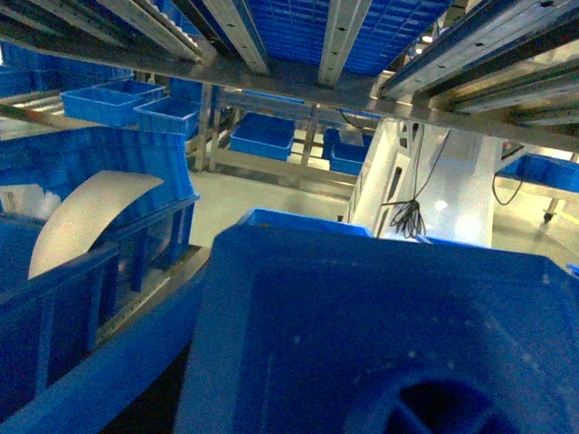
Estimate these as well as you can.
What's nearer the camera in this picture, the point at <164, 272> or the blue container at <298, 316>? Answer: Looks like the blue container at <298, 316>.
Does the point at <142, 27> lie beyond 1500 mm of the camera? Answer: No
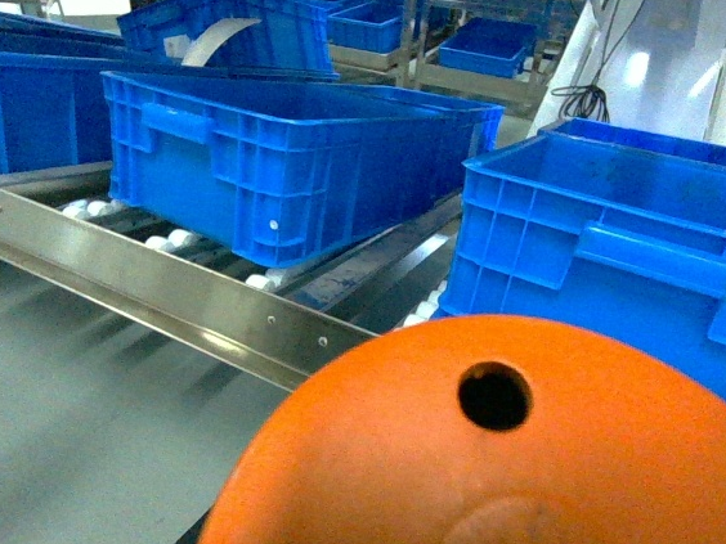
What's nearer the camera in this picture, the orange cap at <492, 470> or the point at <677, 185>? Answer: Looks like the orange cap at <492, 470>.
Does the point at <599, 73> lie beyond 2000 mm of the camera? Answer: No
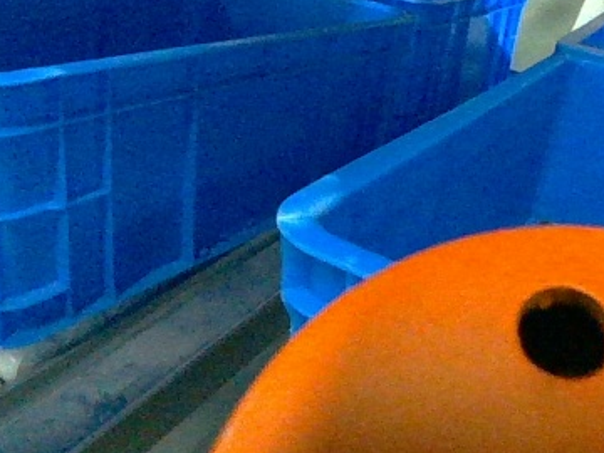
What's nearer the camera in this picture, the point at <182, 163> or the orange cap at <577, 428>? Answer: Looks like the orange cap at <577, 428>.
Does the point at <311, 334> lie beyond 60 mm of the camera? Answer: Yes
